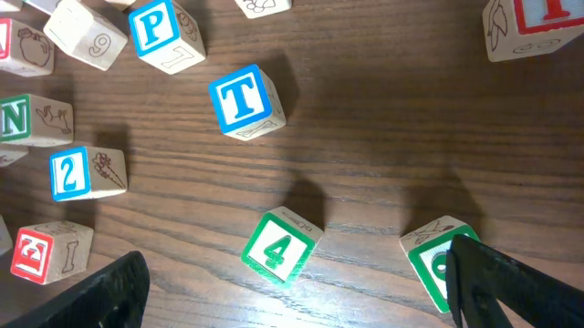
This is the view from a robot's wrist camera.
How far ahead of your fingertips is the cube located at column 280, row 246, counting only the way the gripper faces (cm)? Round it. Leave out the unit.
4
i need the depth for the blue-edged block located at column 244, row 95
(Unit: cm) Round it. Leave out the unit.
16
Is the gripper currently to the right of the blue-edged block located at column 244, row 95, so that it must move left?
Yes
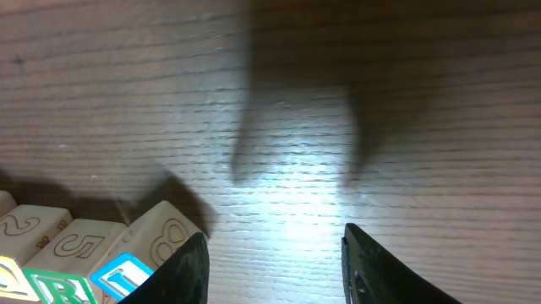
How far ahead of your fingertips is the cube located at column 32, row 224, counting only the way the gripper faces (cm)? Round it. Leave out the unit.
3
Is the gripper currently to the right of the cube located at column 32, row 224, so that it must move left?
Yes
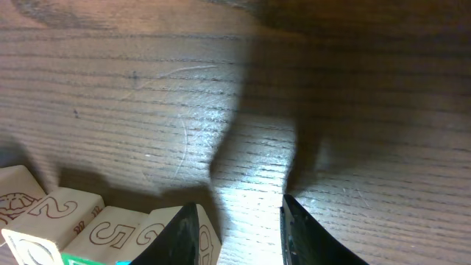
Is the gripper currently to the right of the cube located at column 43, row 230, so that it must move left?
Yes
